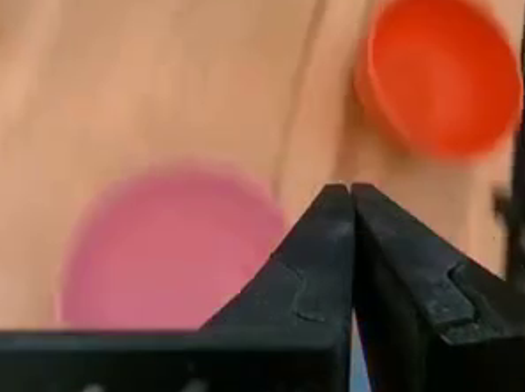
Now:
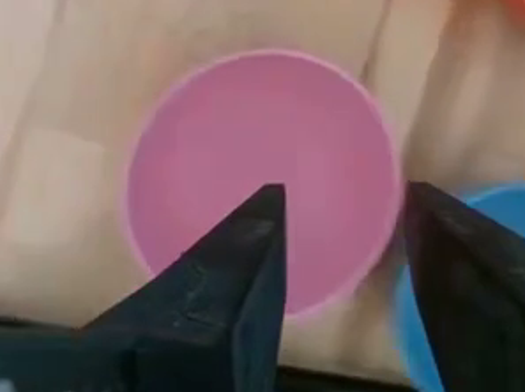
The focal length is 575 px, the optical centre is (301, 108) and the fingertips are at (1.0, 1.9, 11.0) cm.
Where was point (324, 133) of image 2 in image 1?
[242, 241]
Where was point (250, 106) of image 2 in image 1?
[175, 221]
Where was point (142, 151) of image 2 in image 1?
[78, 261]
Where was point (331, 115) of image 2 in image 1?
[247, 222]
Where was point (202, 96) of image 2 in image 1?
[132, 208]
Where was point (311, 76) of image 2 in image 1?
[228, 185]
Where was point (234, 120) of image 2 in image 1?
[160, 234]
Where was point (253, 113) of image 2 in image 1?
[178, 227]
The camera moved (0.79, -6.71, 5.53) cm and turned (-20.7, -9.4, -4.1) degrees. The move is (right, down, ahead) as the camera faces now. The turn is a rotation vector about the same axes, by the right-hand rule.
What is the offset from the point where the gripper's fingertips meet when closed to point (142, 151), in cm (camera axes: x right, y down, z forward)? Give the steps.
In image 1: (78, 261)
Lens distortion: small
With the camera's turn undone = (78, 261) rotated by (20.7, 9.4, 4.1) degrees = (183, 35)
Parallax in y = 35 - 151 = -116 px
Pixels from centre = 35 - 108 = -73 px
Depth = (focal length * move down - pixels from centre * move ahead) / parallax = (575 * (-6.71) - (-73) * 5.53) / (-116) = (-3858.25 - (-403.69)) / (-116) = -3454.56 / (-116) = 29.8 cm
Right of the camera = (x - centre x) * depth / focal length = (142 - 301) * 29.8 / 575 = -8.2 cm
Down from the camera = (y - centre y) * depth / focal length = (151 - 108) * 29.8 / 575 = 2.2 cm
Offset = (right, down, depth) - fingertips = (-8.2, 2.2, 29.8) - (1.0, 1.9, 11.0) = (-9.2, 0.3, 18.8) cm
Between the fingers? no
